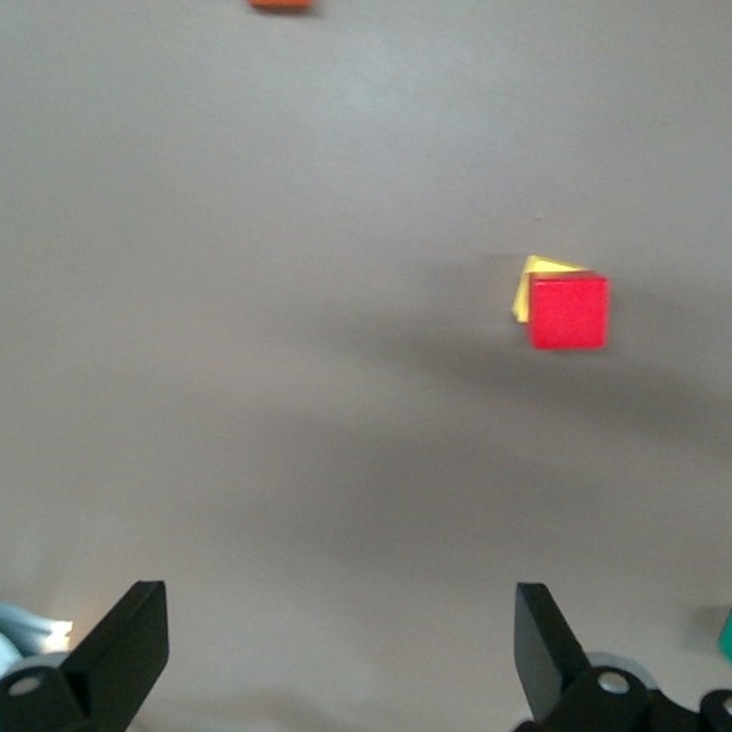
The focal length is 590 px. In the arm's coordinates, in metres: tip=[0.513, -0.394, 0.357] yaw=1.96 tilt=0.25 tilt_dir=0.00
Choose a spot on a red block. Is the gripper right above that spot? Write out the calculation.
Red block: pixel (569, 310)
Where the gripper would land: (409, 308)
Gap right in the picture ≈ 0.115 m
Gap up in the picture ≈ 0.021 m
Picture right, in the arm's axes = (cos(yaw), sin(yaw)) = (cos(1.96), sin(1.96)) = (-0.379, 0.925)
Picture up, in the arm's axes = (-sin(yaw), cos(yaw)) = (-0.925, -0.379)
Move = gap right × picture right + gap up × picture up = 0.115 × (-0.379, 0.925) + 0.021 × (-0.925, -0.379) = (-0.063, 0.098) m
Goal = tip + move = (0.513, -0.394) + (-0.063, 0.098) = (0.450, -0.296) m
Distance to move = √((-0.063)² + 0.098²) = 0.117 m
Lined up (within 0.02 m)? 0.117 ≥ 0.02, so no
